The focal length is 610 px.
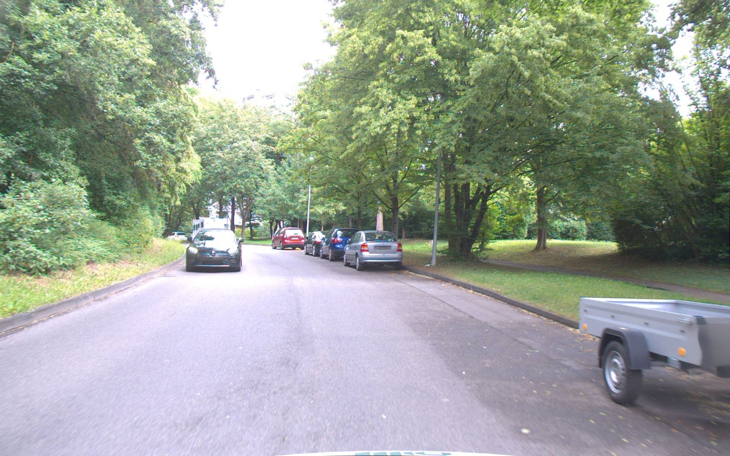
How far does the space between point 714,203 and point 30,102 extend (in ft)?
75.0

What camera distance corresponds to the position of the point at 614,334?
19.2ft

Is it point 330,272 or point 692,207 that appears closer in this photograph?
point 330,272

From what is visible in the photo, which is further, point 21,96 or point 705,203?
point 705,203

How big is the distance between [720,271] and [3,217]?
2050cm

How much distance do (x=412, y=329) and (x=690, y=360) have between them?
15.9 feet

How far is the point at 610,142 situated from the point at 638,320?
14219 mm

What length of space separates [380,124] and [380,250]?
5.54m

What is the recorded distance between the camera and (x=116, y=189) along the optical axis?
26.1 m

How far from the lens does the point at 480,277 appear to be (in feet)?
54.3

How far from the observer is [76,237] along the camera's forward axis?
16.8m

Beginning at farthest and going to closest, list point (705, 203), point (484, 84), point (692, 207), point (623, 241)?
point (623, 241), point (692, 207), point (705, 203), point (484, 84)

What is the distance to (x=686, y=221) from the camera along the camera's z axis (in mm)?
26679

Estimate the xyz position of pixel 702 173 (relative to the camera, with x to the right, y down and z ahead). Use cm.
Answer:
(1199, -174, 2225)

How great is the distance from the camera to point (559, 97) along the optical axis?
1726cm

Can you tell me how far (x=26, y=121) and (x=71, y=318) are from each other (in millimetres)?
8151

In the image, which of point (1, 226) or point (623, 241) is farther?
point (623, 241)

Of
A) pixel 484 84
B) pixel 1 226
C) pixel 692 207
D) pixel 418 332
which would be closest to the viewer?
pixel 418 332

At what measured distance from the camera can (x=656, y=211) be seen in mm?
23483

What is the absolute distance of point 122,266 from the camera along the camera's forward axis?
1915 centimetres

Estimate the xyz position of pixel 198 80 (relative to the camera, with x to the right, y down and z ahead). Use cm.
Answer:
(-568, -452, 2022)

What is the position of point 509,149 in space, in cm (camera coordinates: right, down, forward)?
(441, -227, 1951)

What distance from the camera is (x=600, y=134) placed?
18.5 meters
